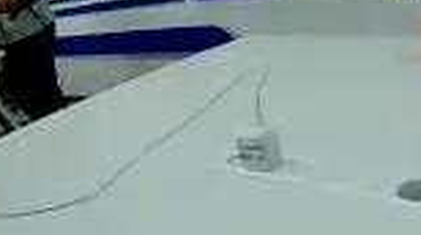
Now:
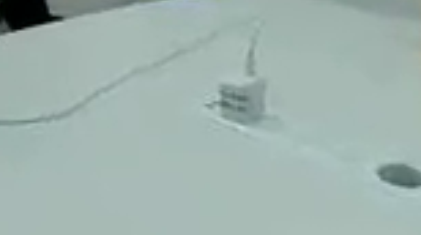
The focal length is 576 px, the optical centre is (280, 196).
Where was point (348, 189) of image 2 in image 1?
[373, 214]
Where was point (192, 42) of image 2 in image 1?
[204, 101]
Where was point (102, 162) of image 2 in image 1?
[140, 231]
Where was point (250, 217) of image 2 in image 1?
out of view
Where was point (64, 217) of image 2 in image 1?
out of view
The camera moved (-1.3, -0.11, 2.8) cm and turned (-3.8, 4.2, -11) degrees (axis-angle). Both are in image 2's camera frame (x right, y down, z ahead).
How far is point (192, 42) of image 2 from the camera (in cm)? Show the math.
Match in image 1: (204, 101)
Lens distortion: too large to triangulate
Estimated depth ≈ 78.6 cm
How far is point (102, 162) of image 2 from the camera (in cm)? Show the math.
Match in image 1: (140, 231)
Lens distortion: too large to triangulate
Estimated depth ≈ 45.3 cm
